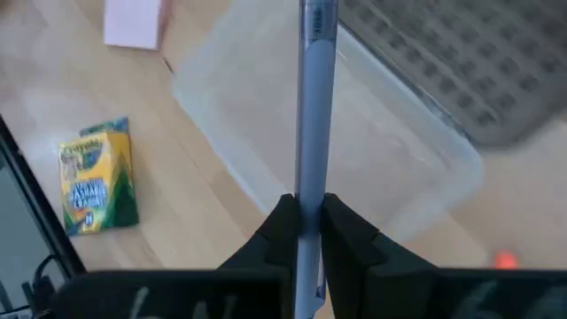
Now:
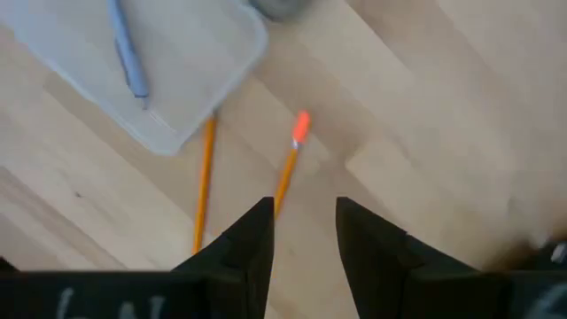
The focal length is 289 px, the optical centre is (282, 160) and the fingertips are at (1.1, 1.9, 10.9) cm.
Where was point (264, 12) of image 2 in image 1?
[475, 141]
